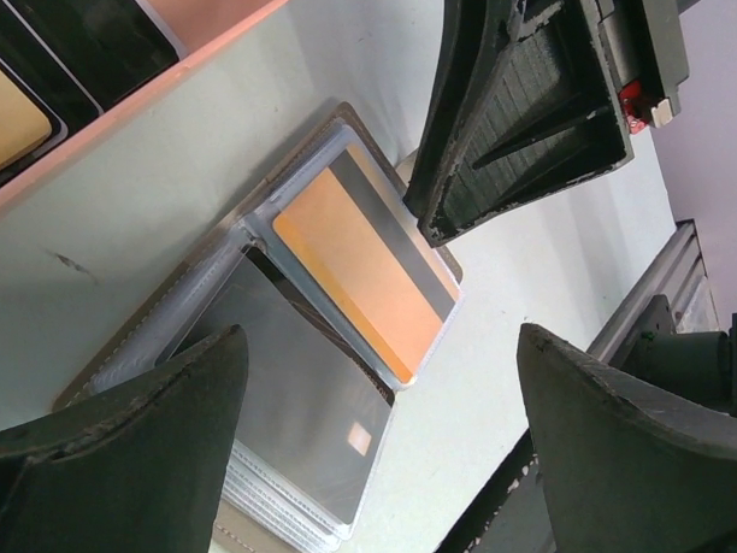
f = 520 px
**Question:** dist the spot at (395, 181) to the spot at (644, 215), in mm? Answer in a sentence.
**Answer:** The actual distance between the spot at (395, 181) and the spot at (644, 215) is close to 392 mm.

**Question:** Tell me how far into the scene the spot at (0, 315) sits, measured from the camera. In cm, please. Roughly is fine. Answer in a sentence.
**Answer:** The spot at (0, 315) is at a depth of 13 cm.

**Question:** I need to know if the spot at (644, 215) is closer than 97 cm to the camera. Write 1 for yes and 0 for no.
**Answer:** 1

